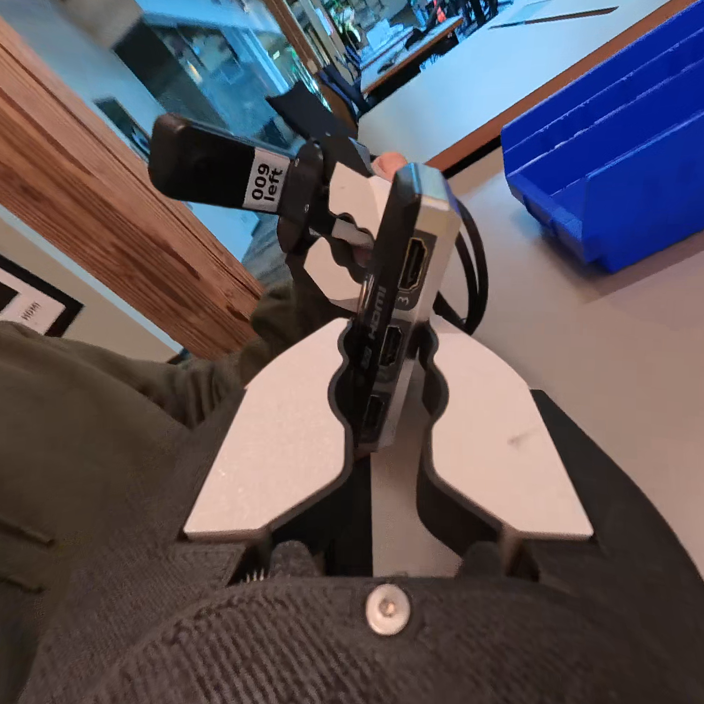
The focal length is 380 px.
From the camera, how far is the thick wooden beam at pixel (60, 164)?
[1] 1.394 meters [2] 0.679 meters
2
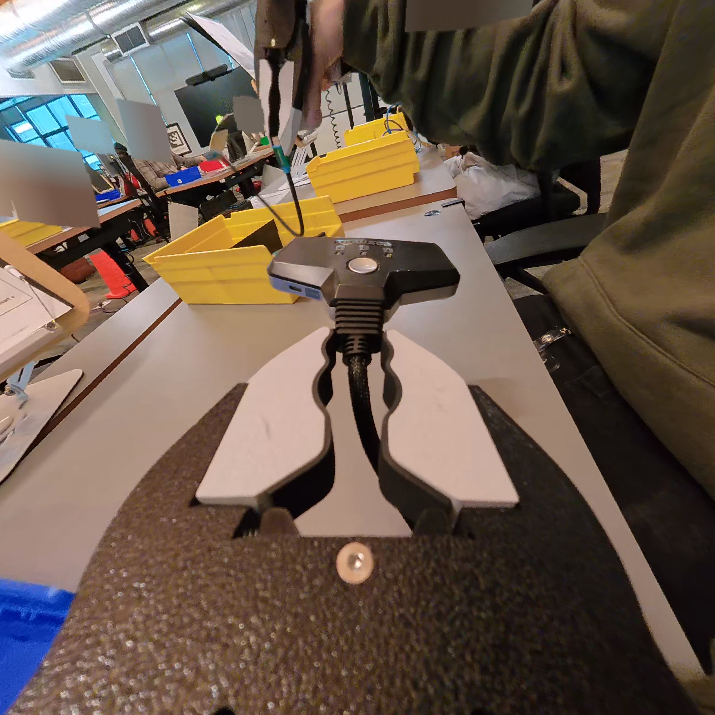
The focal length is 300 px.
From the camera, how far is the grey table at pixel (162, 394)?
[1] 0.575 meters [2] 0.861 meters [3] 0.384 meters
3
